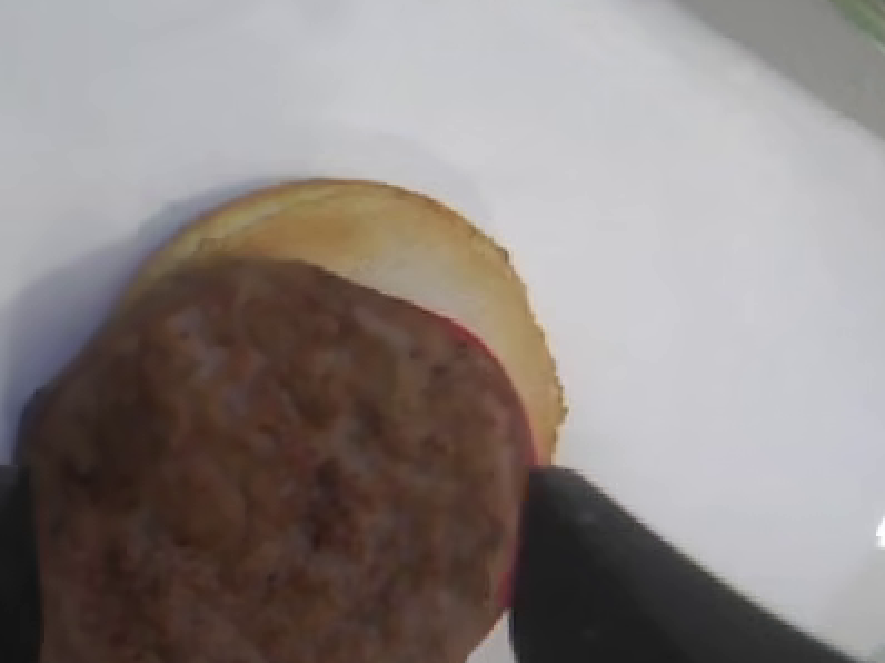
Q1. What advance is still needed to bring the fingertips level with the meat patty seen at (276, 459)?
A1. 4.6 centimetres.

